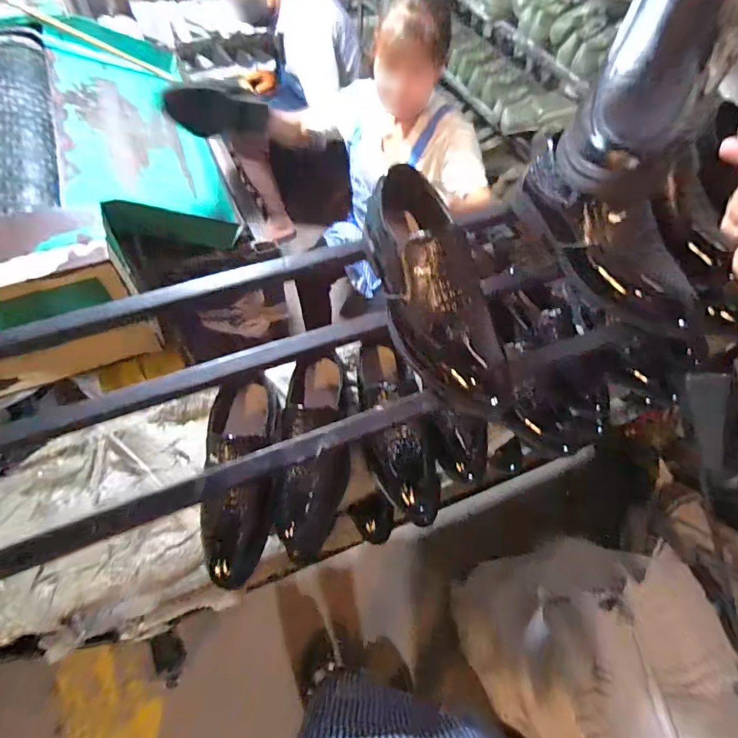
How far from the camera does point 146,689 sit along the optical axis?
3.526 feet

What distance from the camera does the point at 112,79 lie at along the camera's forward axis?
3.450 feet

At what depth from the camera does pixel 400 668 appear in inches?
45.07

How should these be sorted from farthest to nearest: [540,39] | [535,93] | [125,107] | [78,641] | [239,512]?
[535,93], [540,39], [125,107], [78,641], [239,512]

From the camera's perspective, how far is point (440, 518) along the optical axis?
1.275 metres

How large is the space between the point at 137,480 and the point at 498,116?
1442 millimetres

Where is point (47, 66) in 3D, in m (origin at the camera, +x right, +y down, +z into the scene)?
(-0.719, -0.676, 0.954)

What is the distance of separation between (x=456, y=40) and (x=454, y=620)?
183.1 centimetres

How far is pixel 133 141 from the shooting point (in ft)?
3.120

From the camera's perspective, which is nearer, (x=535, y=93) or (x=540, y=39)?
(x=540, y=39)

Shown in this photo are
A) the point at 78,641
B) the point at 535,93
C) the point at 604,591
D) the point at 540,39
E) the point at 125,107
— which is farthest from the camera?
the point at 535,93

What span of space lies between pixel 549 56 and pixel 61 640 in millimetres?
1674

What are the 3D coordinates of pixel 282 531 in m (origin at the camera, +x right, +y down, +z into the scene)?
(-0.109, 0.205, 0.540)

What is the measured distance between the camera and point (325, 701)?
42.84 inches

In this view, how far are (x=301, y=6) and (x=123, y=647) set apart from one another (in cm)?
191.7

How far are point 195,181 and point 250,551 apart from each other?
2.740 ft

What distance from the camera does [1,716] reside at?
1066 mm

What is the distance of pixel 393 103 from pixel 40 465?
0.992 metres

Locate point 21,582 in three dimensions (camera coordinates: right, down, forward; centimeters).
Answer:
(-41.4, 25.4, 50.8)

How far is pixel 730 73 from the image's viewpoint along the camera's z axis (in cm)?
99.9

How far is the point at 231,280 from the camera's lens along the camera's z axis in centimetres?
48.2

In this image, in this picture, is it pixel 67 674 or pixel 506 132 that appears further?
pixel 506 132

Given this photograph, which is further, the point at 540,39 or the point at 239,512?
the point at 540,39
